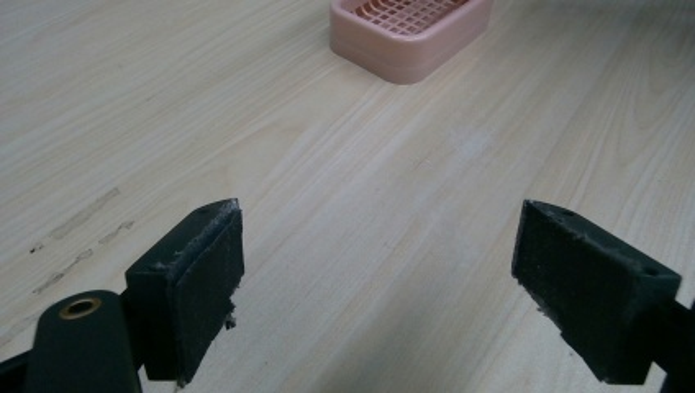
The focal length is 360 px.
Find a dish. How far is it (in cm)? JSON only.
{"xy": [410, 41], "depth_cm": 23.3}
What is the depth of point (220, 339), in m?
0.160
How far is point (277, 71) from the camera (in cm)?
26.7
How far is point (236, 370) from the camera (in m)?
0.153
